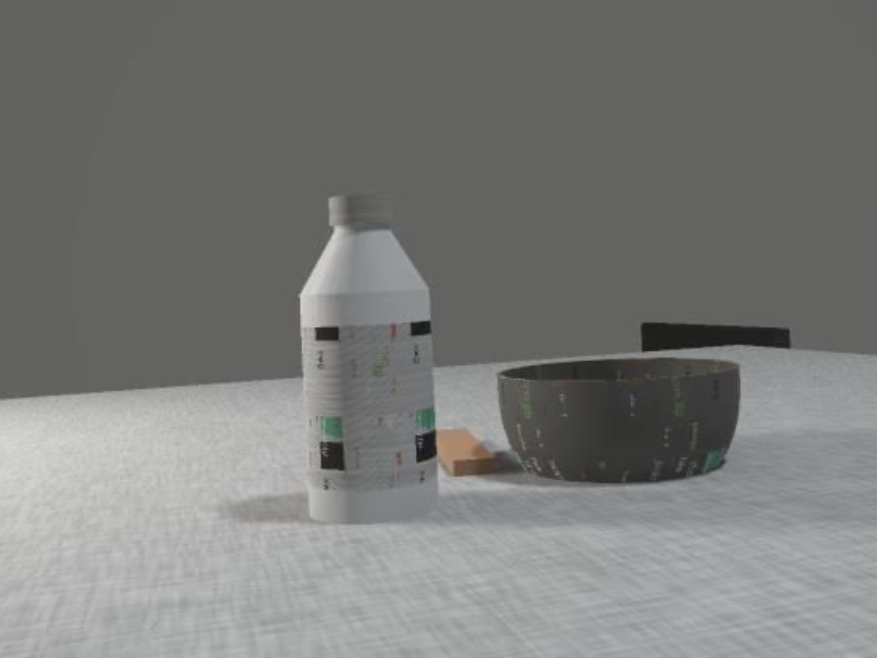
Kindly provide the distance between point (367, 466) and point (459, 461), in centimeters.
About 10.6 cm.
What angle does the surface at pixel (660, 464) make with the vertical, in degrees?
About 26°.
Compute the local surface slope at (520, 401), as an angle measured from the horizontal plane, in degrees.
About 88°.
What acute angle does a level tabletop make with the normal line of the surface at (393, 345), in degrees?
About 0°.
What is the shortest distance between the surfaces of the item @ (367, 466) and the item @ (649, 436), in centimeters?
About 5.6 cm.
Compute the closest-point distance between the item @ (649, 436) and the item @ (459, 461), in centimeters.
About 1.1 cm.
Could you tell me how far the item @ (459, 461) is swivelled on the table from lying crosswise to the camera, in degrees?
About 84°.
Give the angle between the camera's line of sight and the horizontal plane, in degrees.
About 2°.
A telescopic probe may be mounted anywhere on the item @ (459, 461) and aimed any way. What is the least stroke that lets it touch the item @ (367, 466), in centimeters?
About 4.5 cm.
